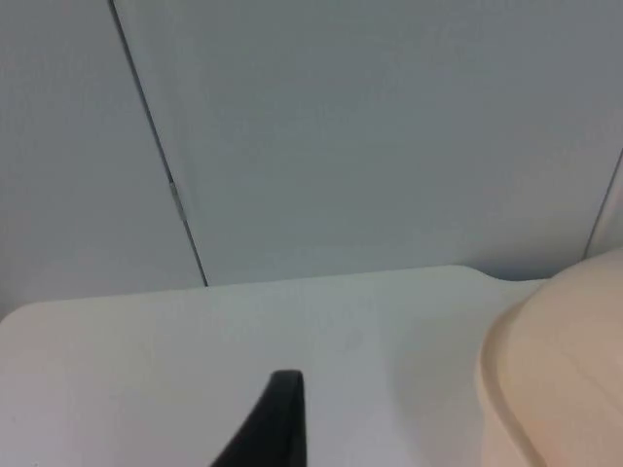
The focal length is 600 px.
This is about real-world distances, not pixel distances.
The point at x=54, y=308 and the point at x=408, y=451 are 0.39 metres apart.
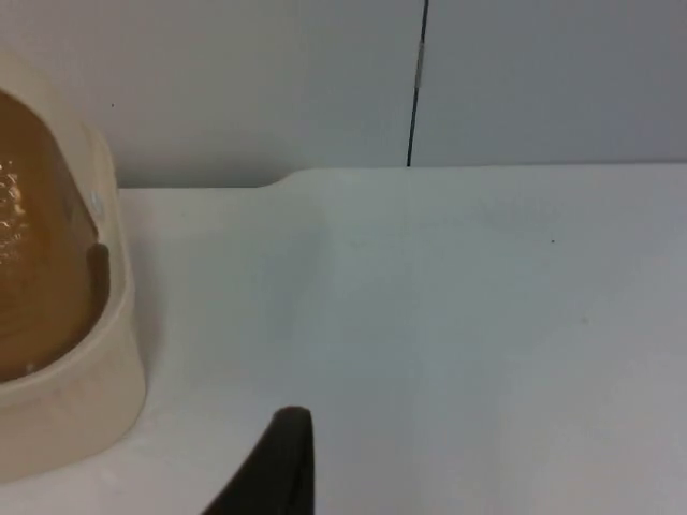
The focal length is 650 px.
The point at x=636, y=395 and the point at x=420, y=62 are 0.34 metres apart.
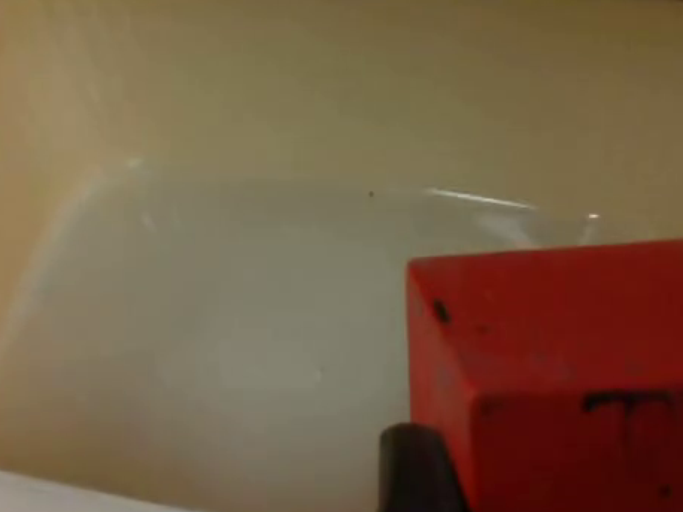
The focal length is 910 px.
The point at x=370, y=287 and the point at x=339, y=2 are 0.13 metres apart.
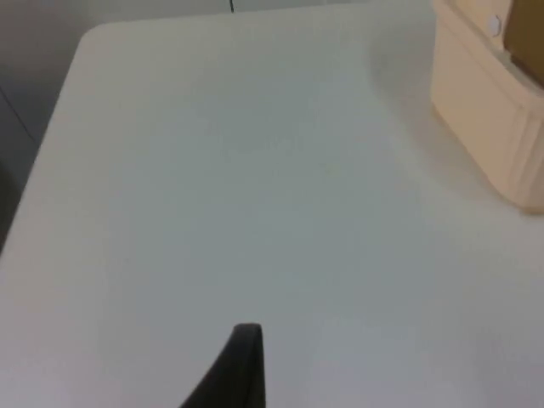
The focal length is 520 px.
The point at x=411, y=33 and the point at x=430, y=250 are 0.34 metres apart.
